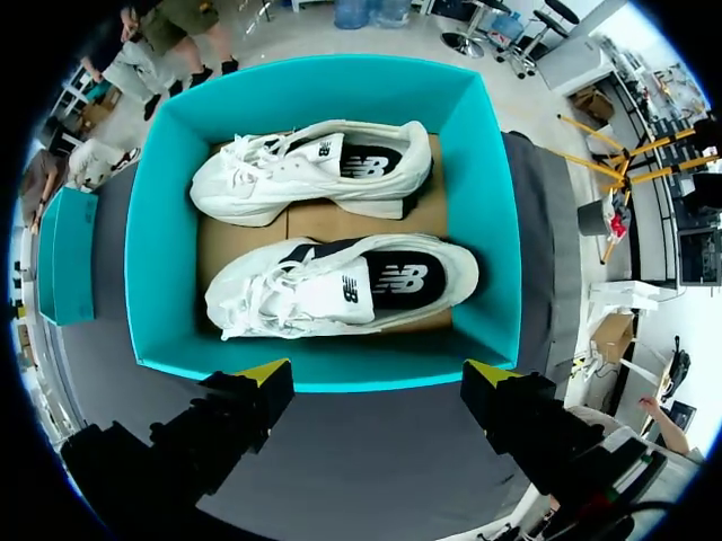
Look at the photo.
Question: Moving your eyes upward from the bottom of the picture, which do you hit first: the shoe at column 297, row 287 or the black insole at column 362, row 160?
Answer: the shoe

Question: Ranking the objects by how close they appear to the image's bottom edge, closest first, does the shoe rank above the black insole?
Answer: yes

